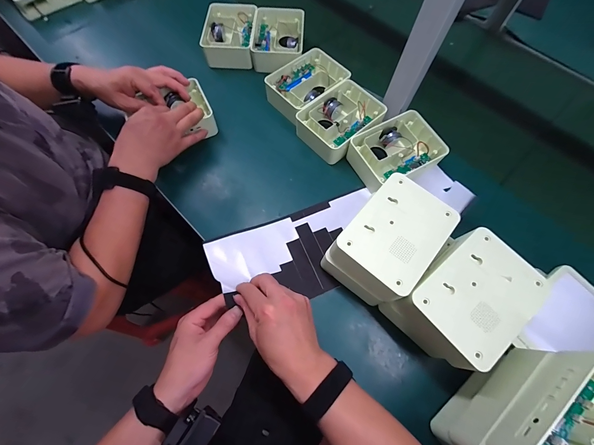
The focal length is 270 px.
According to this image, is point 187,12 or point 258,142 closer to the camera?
point 258,142

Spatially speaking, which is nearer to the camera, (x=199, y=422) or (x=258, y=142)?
(x=199, y=422)

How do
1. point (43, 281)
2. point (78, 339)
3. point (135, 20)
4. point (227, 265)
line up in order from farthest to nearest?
1. point (78, 339)
2. point (135, 20)
3. point (227, 265)
4. point (43, 281)

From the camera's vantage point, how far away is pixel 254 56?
1.829 ft

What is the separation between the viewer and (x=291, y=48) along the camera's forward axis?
56.6 cm

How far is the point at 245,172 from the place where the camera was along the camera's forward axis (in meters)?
0.496

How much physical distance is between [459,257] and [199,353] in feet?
1.110

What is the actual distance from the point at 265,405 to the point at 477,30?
39.43 inches

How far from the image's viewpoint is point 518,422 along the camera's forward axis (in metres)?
0.241

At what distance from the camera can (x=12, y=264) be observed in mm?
266

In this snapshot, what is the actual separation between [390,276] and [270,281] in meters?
0.144

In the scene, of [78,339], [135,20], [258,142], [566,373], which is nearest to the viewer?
[566,373]

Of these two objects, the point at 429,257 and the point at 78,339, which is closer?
the point at 429,257

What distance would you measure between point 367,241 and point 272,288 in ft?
0.420

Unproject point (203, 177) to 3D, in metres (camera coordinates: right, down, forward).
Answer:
(-0.167, -0.080, 0.481)

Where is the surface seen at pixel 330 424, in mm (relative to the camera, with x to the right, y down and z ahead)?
(34, 202, 268)

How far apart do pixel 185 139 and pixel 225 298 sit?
27.6 centimetres

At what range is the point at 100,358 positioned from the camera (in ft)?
3.747

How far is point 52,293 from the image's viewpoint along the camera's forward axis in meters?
0.297

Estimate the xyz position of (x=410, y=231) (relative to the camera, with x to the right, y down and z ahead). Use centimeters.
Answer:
(14.0, 1.1, 32.9)

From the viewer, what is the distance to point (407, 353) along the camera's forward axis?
38.7cm

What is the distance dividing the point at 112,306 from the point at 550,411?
0.492m

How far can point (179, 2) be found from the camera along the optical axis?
68.1 cm
